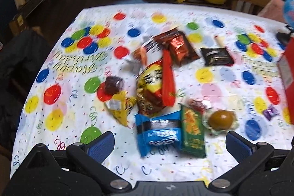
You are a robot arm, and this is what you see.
How wide is the black packet at x=216, y=56 where the fingers would close on it (cm)? Format: JSON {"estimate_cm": 4.3}
Please tell me whether the red-and-yellow bag at x=153, y=87 or the black packet at x=216, y=56 is farther from the camera. Format: JSON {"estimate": "black packet"}
